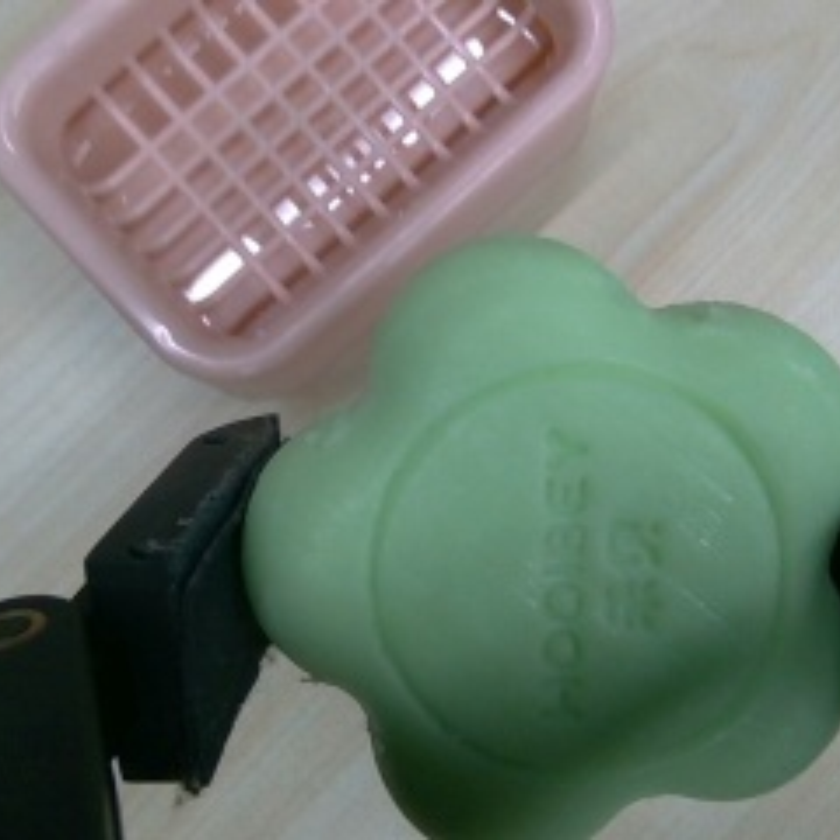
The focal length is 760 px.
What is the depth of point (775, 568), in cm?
7.3
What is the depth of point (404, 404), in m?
0.072
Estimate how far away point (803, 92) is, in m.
0.195
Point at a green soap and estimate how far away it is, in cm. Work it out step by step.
Location: (540, 533)
Edge pixels: (246, 537), (834, 537)
Size in the image = 834 − 246 = 588 px
Real size ≈ 5.9 cm
Distance from the camera = focal length × real size / size in the image = 760 × 5.9 / 588 = 7.6 cm
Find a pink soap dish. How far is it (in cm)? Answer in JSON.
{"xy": [253, 148], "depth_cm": 17.3}
